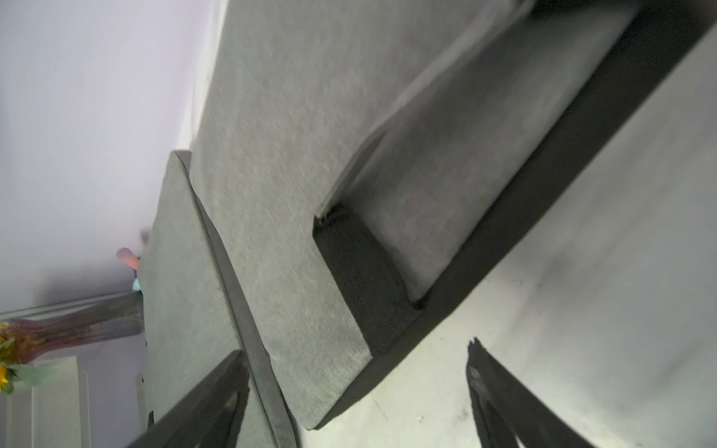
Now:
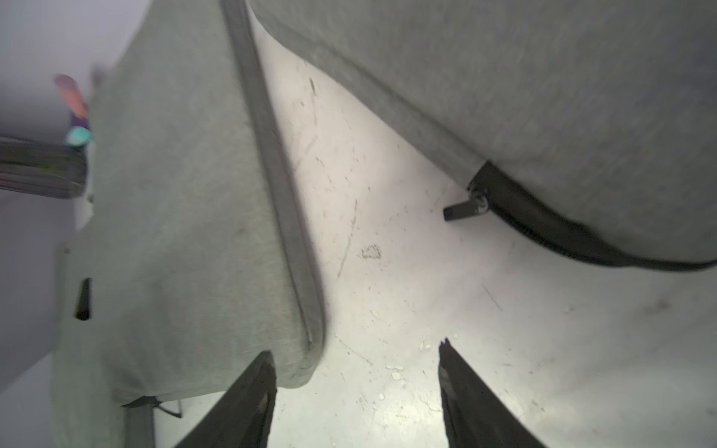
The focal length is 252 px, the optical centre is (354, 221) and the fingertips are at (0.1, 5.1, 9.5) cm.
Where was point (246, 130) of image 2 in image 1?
[219, 294]
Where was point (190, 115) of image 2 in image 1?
[189, 282]
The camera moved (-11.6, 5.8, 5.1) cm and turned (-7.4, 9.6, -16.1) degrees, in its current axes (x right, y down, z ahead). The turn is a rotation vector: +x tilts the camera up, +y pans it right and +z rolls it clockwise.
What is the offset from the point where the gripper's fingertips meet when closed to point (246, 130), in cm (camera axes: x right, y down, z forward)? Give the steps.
Same point in image 1: (219, 294)
Lens distortion: small
Without the rotation = (219, 294) rotated by (7.4, -9.6, 16.1) degrees = (150, 217)
Parallax in x = 150 - 246 = -96 px
Pixels from centre = 150 - 354 = -204 px
Depth = (focal length · move right - pixels from centre · move ahead) / parallax = (252 · (-11.6) - (-204) · 5.1) / (-96) = (-2923.2 - (-1040.4)) / (-96) = -1882.8 / (-96) = 19.6 cm
Right of the camera ≈ -8.4 cm
Down from the camera ≈ -6.6 cm
From the fingertips = (right, down, depth) - fingertips = (-8.4, -6.6, 19.6) - (0.1, 5.1, 9.5) = (-8.5, -11.7, 10.1) cm
Between the fingers? no
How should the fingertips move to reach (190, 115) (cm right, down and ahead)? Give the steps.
Same point in image 1: (189, 282)
Lens distortion: small, but non-square pixels can throw off triangulation
Depth by eye ≈ 23.3 cm
Right of the camera ≈ -15.2 cm
Down from the camera ≈ -9.2 cm
From the fingertips = (right, down, depth) - fingertips = (-15.2, -9.2, 23.3) - (0.1, 5.1, 9.5) = (-15.3, -14.3, 13.8) cm
Between the fingers? no
